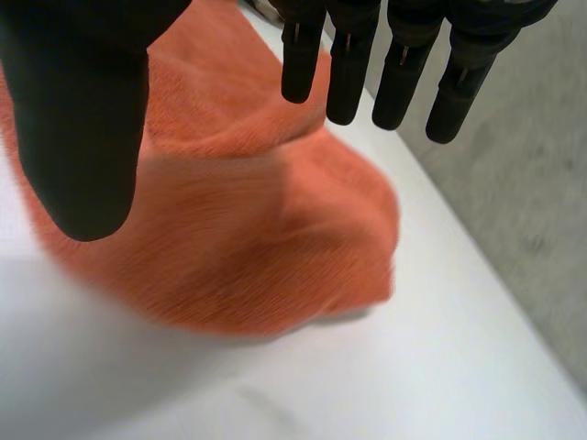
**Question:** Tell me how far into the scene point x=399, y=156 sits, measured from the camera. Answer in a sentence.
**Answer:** In this image, the depth of point x=399, y=156 is roughly 0.596m.

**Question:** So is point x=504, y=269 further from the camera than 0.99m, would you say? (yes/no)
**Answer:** no

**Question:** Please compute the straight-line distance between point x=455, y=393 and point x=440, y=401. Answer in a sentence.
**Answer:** The real-world distance between point x=455, y=393 and point x=440, y=401 is approximately 0.029m.

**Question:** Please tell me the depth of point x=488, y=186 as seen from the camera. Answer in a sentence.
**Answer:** Point x=488, y=186 has a depth from the camera of 0.579m.

